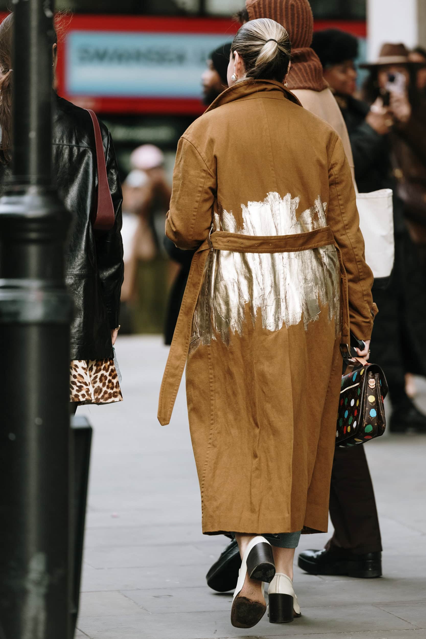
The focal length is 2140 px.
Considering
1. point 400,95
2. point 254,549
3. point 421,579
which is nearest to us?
point 254,549

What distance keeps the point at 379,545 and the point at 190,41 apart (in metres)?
26.3

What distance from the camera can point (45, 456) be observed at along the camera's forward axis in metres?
4.92

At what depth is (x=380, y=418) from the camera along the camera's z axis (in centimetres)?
723

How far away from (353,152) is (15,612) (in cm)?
635

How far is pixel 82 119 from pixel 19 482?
238cm

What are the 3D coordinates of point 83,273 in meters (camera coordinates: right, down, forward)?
(-0.41, -0.15, 6.84)

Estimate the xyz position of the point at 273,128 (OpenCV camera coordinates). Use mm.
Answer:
(195, -618, 6938)

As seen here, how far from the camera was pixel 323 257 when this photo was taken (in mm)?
7067

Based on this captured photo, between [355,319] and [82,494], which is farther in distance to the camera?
[355,319]

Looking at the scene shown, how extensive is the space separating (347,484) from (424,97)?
8167 mm

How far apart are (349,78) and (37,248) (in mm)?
6399

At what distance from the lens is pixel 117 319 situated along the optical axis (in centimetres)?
724

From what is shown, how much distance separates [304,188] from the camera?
698 centimetres

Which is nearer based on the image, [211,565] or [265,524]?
[265,524]

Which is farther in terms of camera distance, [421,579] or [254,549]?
[421,579]

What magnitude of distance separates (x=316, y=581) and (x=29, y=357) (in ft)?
11.3

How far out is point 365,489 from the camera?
8.26 metres

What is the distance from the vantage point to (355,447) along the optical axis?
8.30 metres

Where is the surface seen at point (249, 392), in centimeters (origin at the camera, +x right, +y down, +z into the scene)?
(12, 24, 690)

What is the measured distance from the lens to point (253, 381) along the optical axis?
22.5 feet

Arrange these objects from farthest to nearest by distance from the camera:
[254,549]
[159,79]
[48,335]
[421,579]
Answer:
1. [159,79]
2. [421,579]
3. [254,549]
4. [48,335]

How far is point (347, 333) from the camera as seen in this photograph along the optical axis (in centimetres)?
728
